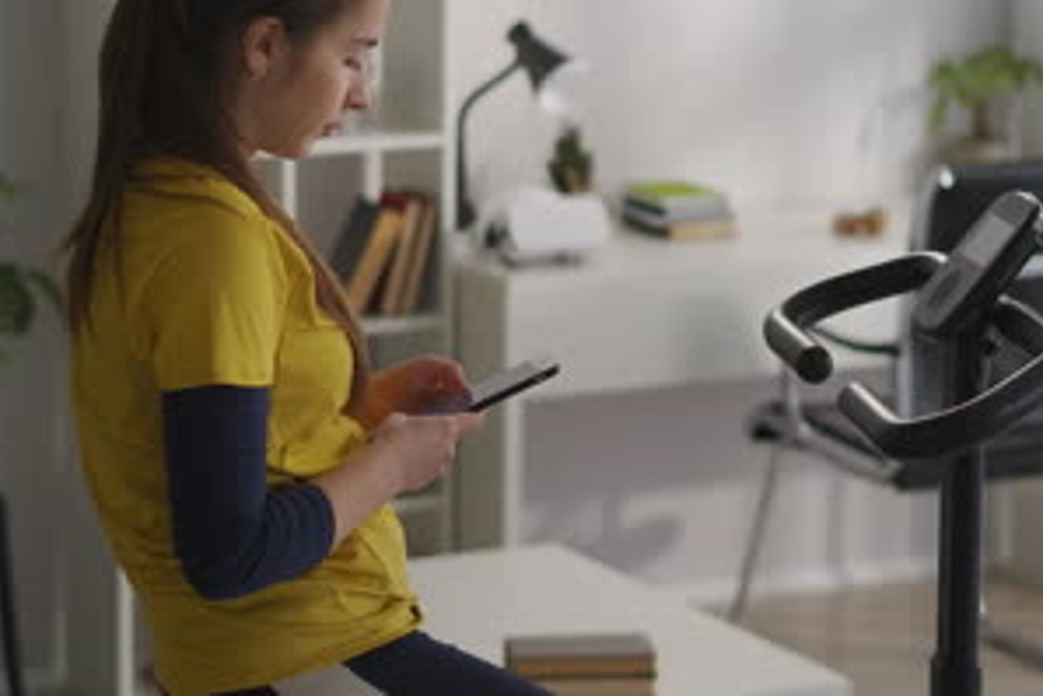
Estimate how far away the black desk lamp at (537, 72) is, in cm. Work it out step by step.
Edge pixels: (560, 49), (456, 227)
Real size ≈ 36.9 cm
Size in the image = sqrt((560 - 456)^2 + (227 - 49)^2) = 206 px
Focal length ≈ 2530 px
Distance from the camera = focal length * real size / size in the image = 2530 * 36.9 / 206 = 453.2 cm
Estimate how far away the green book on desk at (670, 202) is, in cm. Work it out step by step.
Edge pixels: (622, 196), (730, 203)
Real size ≈ 20.4 cm
Size in the image = sqrt((730 - 622)^2 + (203 - 196)^2) = 108 px
Distance from the camera = focal length * real size / size in the image = 2530 * 20.4 / 108 = 477.9 cm
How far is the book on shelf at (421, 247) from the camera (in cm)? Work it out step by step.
Edge pixels: (429, 194), (409, 314)
Real size ≈ 21.8 cm
Size in the image = sqrt((429 - 409)^2 + (314 - 194)^2) = 122 px
Distance from the camera = focal length * real size / size in the image = 2530 * 21.8 / 122 = 452.1 cm
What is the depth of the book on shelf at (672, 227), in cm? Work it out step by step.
Edge pixels: (625, 226), (735, 230)
Real size ≈ 20.9 cm
Size in the image = sqrt((735 - 625)^2 + (230 - 226)^2) = 110 px
Distance from the camera = focal length * real size / size in the image = 2530 * 20.9 / 110 = 480.7 cm
